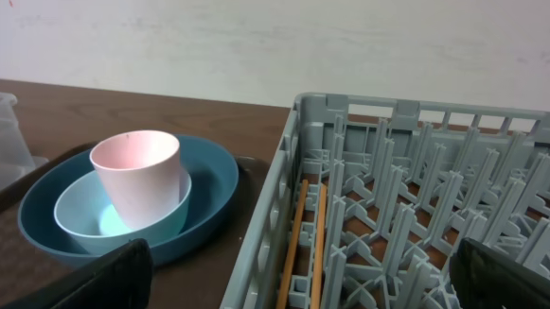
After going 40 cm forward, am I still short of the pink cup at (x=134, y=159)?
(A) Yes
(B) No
B

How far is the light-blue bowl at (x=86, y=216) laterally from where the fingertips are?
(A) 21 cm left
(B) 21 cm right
A

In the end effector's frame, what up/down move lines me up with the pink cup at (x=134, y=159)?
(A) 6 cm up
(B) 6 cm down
B

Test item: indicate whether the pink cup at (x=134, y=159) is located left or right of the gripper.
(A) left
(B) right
A

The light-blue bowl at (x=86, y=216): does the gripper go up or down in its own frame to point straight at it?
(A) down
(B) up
A

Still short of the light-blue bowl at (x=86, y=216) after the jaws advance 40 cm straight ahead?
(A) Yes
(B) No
B

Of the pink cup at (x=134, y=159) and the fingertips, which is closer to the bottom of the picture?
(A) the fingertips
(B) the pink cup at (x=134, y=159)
A

